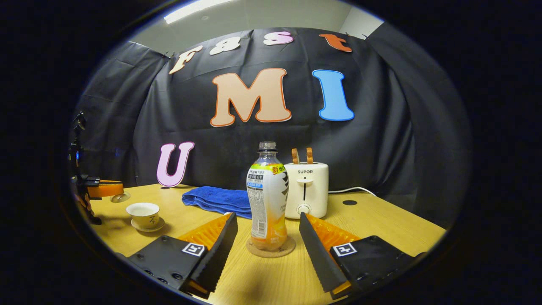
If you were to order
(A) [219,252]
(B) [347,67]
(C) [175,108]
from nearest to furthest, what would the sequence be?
(A) [219,252], (B) [347,67], (C) [175,108]

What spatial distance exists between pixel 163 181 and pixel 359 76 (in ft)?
4.320

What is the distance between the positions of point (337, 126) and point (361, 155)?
18.3cm

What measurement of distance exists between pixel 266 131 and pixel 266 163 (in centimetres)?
41.2

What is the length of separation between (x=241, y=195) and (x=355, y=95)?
0.717 m

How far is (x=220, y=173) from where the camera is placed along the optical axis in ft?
2.116

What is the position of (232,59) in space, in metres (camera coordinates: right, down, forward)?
(-0.226, -0.629, 0.570)

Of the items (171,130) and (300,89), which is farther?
(171,130)

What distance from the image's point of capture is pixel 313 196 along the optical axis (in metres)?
0.314

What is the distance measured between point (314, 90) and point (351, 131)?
267mm

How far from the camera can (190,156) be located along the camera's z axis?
67.2cm

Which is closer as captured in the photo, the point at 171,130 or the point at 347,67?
the point at 347,67

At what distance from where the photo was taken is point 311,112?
0.544 m

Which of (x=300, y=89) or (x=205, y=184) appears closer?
(x=300, y=89)

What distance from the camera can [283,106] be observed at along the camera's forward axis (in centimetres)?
55.0

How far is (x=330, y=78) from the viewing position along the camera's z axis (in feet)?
1.666

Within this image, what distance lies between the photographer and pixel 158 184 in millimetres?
645

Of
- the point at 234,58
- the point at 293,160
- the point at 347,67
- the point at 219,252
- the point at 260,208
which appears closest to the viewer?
the point at 219,252

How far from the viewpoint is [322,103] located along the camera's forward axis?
1.745ft

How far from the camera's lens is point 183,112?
657 millimetres

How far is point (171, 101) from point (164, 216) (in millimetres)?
840

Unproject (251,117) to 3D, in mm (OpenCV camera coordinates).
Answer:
(-87, -188, 572)

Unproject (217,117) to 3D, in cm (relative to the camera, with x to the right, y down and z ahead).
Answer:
(-25.1, -20.5, 57.7)
